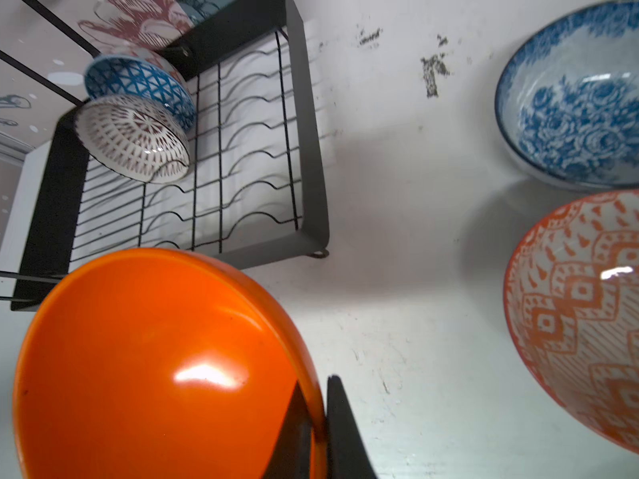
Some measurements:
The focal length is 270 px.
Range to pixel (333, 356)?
9.2 inches

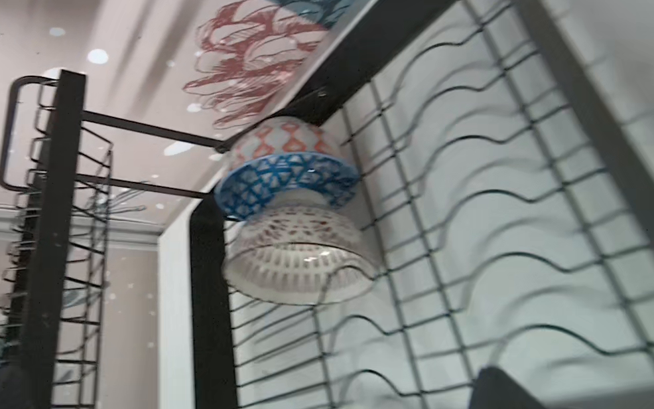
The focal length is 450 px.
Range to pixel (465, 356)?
11.5 inches

